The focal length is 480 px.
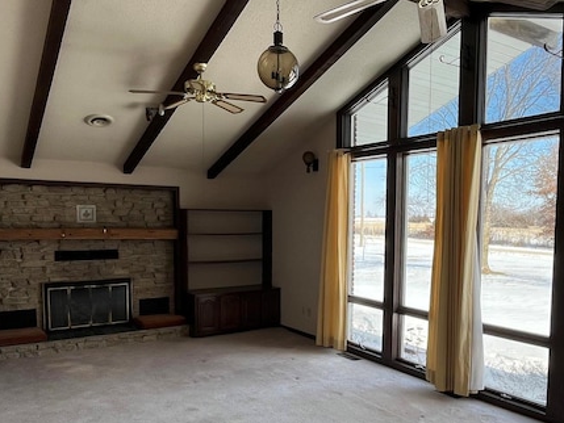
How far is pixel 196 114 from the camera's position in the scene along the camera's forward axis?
583 cm

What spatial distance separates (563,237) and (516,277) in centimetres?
63

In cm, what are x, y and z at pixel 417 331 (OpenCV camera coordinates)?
(148, 132, 508)

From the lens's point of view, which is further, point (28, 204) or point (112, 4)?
point (28, 204)

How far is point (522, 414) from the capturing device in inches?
148

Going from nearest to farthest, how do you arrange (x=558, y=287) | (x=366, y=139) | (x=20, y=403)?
(x=558, y=287) → (x=20, y=403) → (x=366, y=139)

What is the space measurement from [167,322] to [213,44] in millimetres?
3988

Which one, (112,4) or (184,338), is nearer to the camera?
(112,4)

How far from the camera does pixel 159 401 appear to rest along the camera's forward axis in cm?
437

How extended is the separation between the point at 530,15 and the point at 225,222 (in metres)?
5.08

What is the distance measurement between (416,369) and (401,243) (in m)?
1.38

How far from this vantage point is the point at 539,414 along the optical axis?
3657 mm

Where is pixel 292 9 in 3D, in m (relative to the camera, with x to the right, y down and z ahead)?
(0.11, -1.69, 4.26)

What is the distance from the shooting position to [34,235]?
6.31 metres

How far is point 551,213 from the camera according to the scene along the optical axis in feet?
12.4

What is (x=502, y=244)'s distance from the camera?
13.7 ft

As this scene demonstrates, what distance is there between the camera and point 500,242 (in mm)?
4222

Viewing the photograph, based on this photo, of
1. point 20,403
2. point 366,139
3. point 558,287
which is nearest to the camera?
point 558,287

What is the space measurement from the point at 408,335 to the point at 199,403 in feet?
7.71

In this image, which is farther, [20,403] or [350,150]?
[350,150]

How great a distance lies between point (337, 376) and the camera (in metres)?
4.95

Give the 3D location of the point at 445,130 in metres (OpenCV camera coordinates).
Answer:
(1.57, -0.77, 4.57)

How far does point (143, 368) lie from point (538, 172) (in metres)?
4.44
